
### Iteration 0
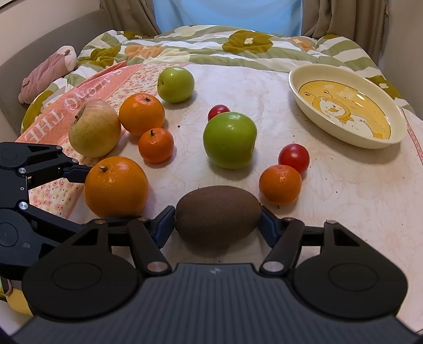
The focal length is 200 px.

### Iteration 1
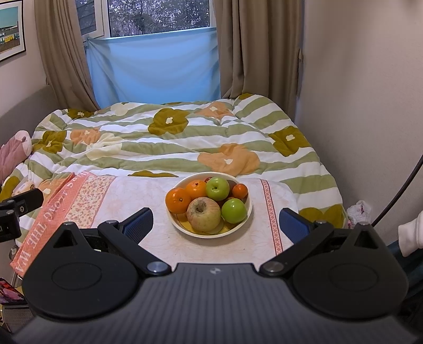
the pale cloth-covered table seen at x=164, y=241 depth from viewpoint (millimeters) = 402
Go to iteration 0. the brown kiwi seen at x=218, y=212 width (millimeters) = 56
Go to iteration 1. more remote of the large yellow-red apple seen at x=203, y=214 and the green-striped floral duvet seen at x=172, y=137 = green-striped floral duvet
